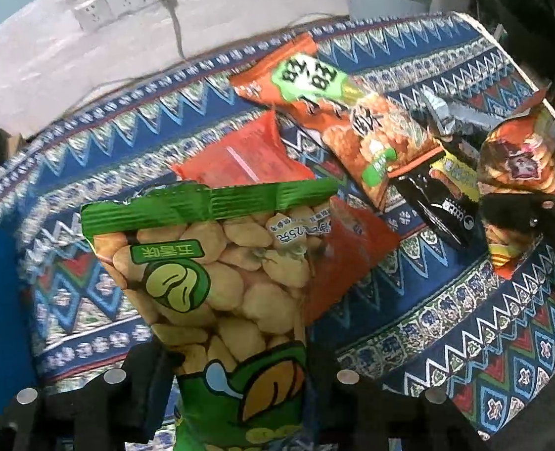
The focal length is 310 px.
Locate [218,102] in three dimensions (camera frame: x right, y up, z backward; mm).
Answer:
(-50, 111, -254)

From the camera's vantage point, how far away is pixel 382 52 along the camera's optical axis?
28.2cm

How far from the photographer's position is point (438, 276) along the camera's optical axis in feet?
0.682

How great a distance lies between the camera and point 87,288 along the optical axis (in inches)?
7.22

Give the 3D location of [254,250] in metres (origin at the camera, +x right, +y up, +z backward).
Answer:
(-0.006, -0.007, -0.085)

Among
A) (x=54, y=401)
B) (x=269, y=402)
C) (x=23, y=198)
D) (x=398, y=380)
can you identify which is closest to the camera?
(x=54, y=401)

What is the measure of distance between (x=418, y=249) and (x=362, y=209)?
0.208 ft

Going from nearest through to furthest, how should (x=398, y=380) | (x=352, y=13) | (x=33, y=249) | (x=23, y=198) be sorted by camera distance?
1. (x=398, y=380)
2. (x=33, y=249)
3. (x=23, y=198)
4. (x=352, y=13)

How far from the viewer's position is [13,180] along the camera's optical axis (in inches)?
9.04

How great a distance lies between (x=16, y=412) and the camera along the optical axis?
43 mm

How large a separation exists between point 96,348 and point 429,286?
0.243 meters

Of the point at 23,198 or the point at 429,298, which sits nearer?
the point at 429,298

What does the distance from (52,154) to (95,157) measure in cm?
4.9

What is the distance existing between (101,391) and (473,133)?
0.309 m

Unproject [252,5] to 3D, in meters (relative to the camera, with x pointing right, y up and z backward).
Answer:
(-0.042, 0.617, -0.689)

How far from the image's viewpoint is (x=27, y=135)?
675mm

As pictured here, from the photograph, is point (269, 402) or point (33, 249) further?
point (33, 249)

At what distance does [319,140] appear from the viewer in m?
0.238

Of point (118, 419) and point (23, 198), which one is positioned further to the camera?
point (23, 198)

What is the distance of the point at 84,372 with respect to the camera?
0.515 ft

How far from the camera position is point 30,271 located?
193 millimetres

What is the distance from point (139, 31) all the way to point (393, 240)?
78.9 cm

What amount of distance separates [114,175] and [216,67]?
139 millimetres
